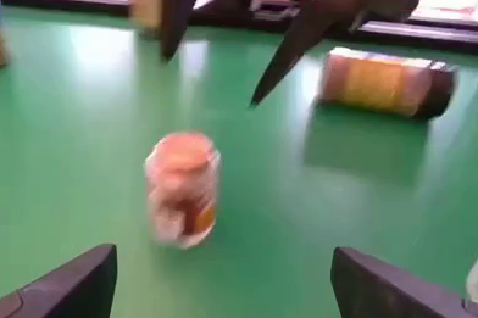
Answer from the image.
Input: To extend this photo's scene beyond the lid seen at (437, 99), continuing away from the gripper, should I add canvas on the right or left edge?
Output: right
Input: If the lid seen at (437, 99) were slid left in the camera's view with the gripper held still, would the two get closer?
Output: yes
Input: When rendering a z-buffer whose values increase with distance from the camera, which has the larger value, the lid seen at (437, 99) or the small spice jar seen at (182, 161)?
Output: the lid
